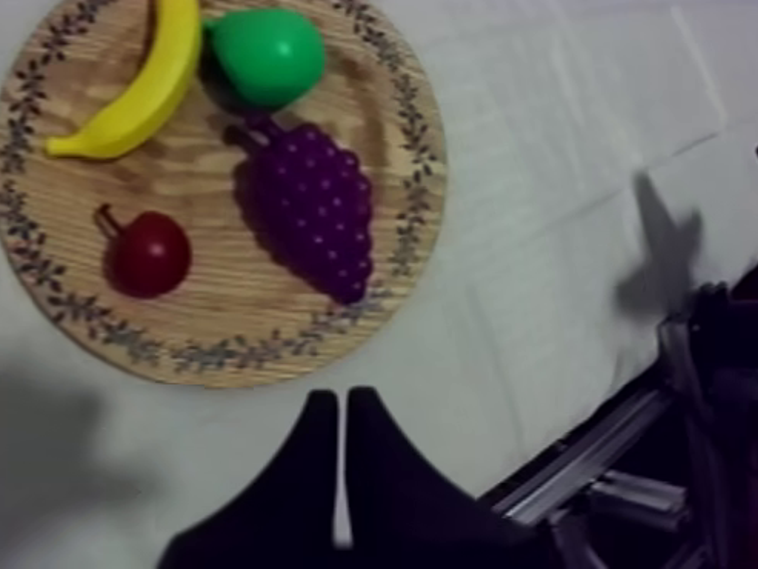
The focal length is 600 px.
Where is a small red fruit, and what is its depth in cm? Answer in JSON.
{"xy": [149, 246], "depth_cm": 33.2}
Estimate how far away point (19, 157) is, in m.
0.345
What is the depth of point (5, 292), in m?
0.343
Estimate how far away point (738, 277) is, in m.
0.578
